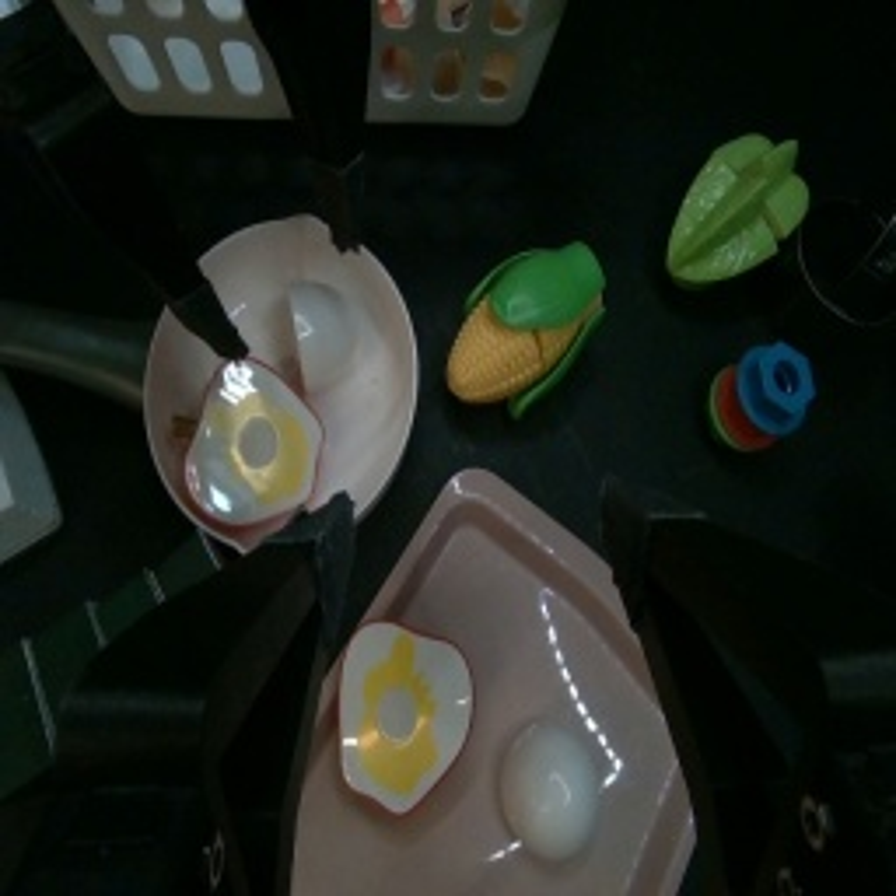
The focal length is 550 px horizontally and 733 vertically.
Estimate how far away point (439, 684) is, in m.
0.246
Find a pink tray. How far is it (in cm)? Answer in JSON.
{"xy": [540, 624], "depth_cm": 28.4}
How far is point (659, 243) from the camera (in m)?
0.339
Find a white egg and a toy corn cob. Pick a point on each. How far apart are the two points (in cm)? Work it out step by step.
White egg: at (547, 785), depth ~ 24.6 cm
Toy corn cob: at (533, 316), depth ~ 27.4 cm
Offset across the image ~ 16.3 cm
Depth offset = 27.4 - 24.6 = 2.8 cm
Distance = sqrt(offset across the image**2 + depth offset**2) = sqrt(16.3**2 + 2.8**2) = 16.5 cm
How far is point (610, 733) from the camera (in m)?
0.275
